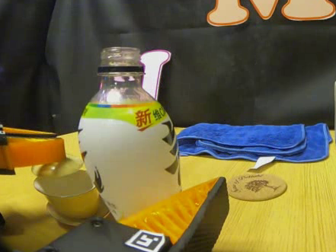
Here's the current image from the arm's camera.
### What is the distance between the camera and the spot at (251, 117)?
0.691 m

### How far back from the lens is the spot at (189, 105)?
0.791 m

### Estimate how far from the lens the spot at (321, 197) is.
0.281 m

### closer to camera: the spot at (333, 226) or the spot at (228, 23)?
the spot at (333, 226)

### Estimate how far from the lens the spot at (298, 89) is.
0.583 m

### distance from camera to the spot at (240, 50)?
0.639 m

